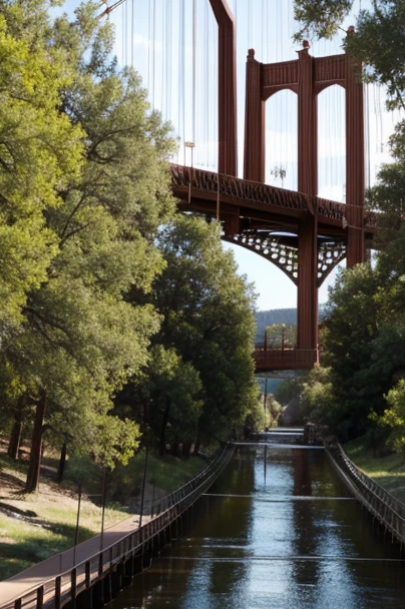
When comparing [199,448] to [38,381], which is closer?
[38,381]

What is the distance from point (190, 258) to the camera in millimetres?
53421

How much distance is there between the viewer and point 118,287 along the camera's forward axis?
30388 millimetres

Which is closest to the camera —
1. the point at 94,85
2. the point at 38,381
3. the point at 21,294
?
the point at 21,294

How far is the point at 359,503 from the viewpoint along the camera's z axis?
45363 mm

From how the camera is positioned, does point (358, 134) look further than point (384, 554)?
Yes

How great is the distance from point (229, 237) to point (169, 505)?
31.7 meters

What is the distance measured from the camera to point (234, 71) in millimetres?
66819

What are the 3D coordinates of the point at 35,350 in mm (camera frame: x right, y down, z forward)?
(-3963, 1083, 25471)

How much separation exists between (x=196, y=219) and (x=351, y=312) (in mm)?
16580

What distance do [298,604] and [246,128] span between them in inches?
2089

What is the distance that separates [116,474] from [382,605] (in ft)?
64.0

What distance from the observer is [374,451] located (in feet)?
202

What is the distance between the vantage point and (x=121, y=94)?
3249 cm

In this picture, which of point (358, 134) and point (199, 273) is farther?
point (358, 134)

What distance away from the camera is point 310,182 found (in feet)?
226

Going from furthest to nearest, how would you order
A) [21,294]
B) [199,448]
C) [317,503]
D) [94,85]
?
1. [199,448]
2. [317,503]
3. [94,85]
4. [21,294]

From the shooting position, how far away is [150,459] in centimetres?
4974

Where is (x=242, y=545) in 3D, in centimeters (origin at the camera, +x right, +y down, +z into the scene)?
(124, 757, 3388)

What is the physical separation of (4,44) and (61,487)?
67.2ft

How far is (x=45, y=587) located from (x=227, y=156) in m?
46.4

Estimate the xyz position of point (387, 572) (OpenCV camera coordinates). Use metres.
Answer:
(5.08, 7.37, 29.78)

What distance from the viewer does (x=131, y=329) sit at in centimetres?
2992
